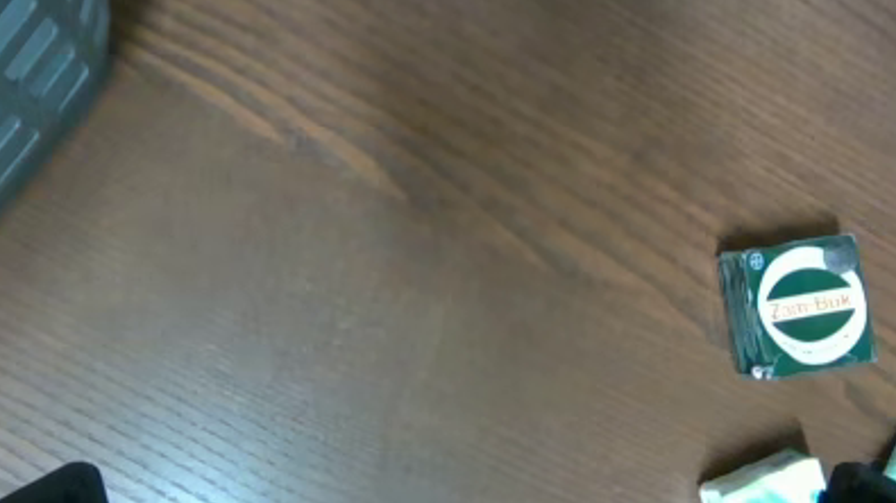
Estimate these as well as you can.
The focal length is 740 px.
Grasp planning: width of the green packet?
0.066 metres.
